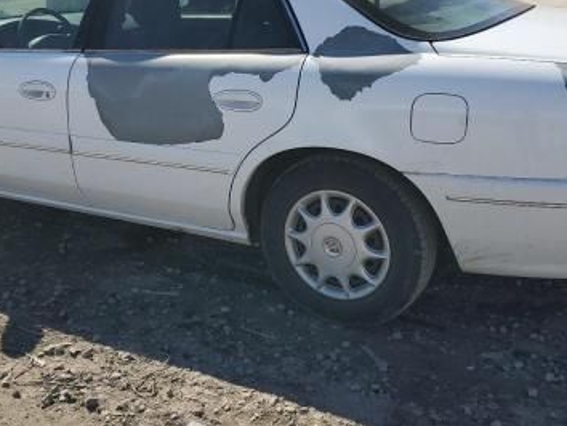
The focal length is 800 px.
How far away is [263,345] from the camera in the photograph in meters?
3.23

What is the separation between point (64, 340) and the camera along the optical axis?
3.28 metres

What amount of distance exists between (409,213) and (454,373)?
0.61 meters

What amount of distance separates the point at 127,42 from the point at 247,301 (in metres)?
1.26

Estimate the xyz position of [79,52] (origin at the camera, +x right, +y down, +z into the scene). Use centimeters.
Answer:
(-93, -73, 355)

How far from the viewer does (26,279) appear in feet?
12.4

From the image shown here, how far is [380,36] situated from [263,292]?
4.19 ft

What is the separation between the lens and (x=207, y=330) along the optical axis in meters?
3.34

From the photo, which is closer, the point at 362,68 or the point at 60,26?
the point at 362,68

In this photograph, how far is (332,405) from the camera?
287 cm

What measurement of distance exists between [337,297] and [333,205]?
0.38 meters

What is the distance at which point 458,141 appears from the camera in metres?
2.83

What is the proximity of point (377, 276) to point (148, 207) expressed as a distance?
3.53ft

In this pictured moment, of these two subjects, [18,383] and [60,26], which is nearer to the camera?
[18,383]

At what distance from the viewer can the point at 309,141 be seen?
302cm

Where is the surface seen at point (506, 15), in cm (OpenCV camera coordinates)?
(100, -88, 355)

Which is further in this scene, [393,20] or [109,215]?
[109,215]

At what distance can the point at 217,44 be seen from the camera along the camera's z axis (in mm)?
3269

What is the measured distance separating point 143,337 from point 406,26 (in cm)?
164

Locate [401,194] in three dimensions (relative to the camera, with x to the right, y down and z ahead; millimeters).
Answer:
(436, -70, 2994)

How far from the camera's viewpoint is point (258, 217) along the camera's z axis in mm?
3402
